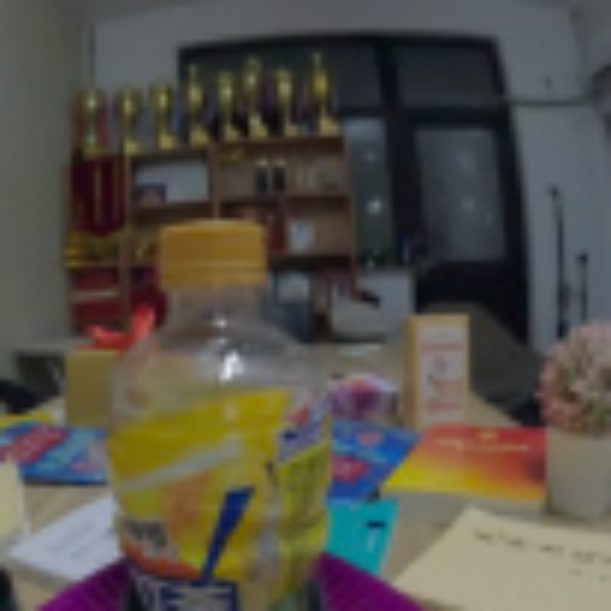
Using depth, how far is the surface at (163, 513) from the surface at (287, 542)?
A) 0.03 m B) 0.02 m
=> A) 0.03 m
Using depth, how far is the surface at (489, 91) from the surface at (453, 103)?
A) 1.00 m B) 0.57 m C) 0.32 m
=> C) 0.32 m
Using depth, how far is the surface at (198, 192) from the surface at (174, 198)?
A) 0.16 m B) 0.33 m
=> A) 0.16 m
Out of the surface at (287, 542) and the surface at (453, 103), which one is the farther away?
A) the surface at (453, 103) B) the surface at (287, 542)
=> A) the surface at (453, 103)
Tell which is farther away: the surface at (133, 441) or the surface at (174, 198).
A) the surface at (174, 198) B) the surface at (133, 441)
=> A) the surface at (174, 198)
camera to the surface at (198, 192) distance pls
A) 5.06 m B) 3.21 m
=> B) 3.21 m
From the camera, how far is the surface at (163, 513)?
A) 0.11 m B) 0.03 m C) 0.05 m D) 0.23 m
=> A) 0.11 m
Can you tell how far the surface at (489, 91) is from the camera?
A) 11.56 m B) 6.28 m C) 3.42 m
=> C) 3.42 m
